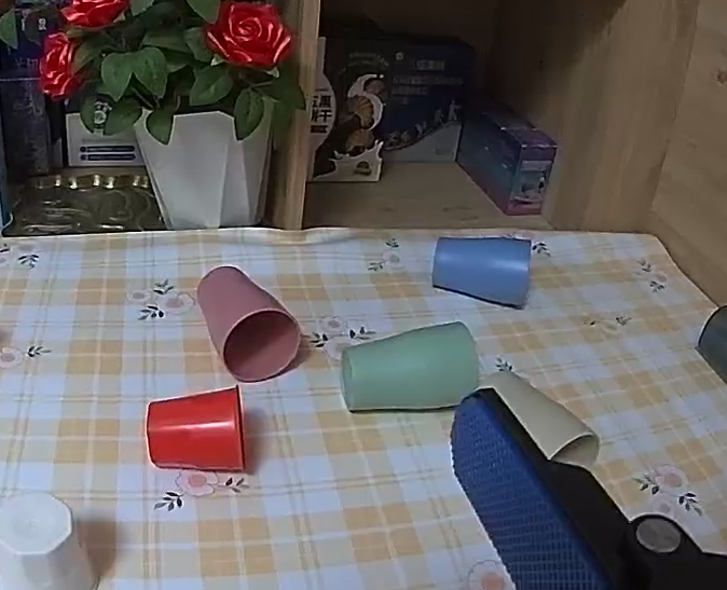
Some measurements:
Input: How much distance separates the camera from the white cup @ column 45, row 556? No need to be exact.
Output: The depth is 32 cm.
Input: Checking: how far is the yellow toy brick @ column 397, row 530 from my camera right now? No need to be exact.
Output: I don't see any yellow toy brick in this image.
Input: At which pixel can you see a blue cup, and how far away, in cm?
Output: column 482, row 270, 70 cm
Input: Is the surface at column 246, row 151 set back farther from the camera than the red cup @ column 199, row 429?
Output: Yes.
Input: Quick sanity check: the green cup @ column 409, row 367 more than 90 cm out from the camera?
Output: No.
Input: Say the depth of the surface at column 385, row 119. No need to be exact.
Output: 103 cm or so.
